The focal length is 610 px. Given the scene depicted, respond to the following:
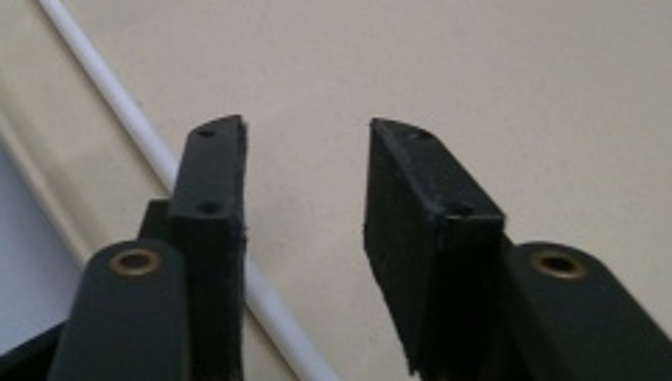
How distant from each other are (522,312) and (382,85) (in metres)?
0.102

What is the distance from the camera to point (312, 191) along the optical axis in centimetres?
14.0

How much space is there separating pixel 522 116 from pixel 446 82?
0.024m

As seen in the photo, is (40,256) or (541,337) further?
(40,256)

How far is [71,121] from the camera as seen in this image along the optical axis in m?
0.123

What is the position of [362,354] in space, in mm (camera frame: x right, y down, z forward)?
(5, 33, 127)

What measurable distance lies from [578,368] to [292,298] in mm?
73

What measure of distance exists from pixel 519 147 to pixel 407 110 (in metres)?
0.033

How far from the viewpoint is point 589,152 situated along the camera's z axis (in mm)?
182

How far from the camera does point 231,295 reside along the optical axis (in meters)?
0.076

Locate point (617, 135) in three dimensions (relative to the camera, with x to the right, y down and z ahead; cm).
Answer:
(8.1, -1.6, 19.0)

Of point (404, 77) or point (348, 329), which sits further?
point (404, 77)

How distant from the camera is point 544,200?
0.167 metres

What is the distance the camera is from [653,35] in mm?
221

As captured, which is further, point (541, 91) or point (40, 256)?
point (541, 91)

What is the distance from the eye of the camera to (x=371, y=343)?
129 millimetres

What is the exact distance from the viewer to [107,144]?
0.124 meters
